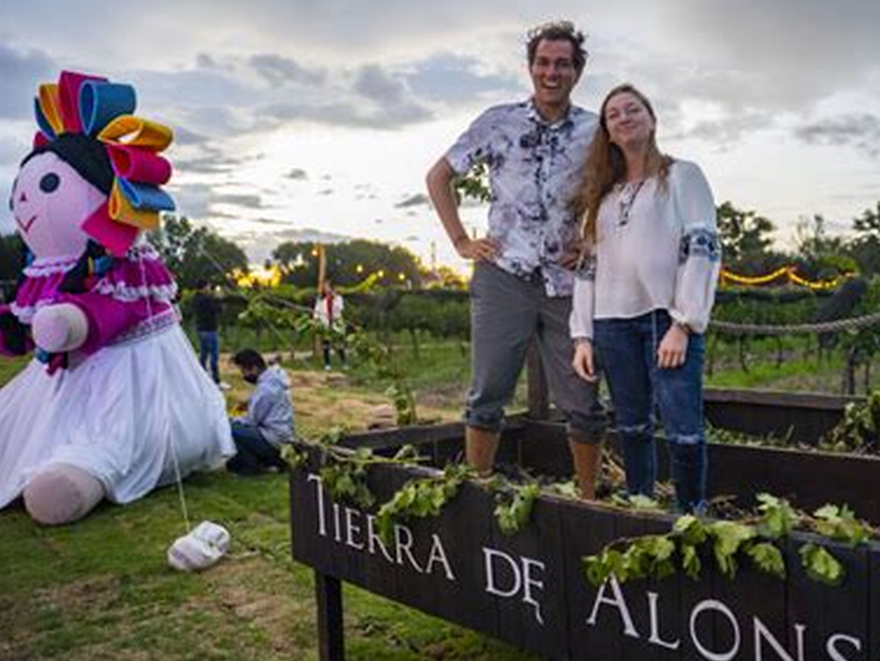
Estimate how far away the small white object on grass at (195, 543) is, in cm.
418.8
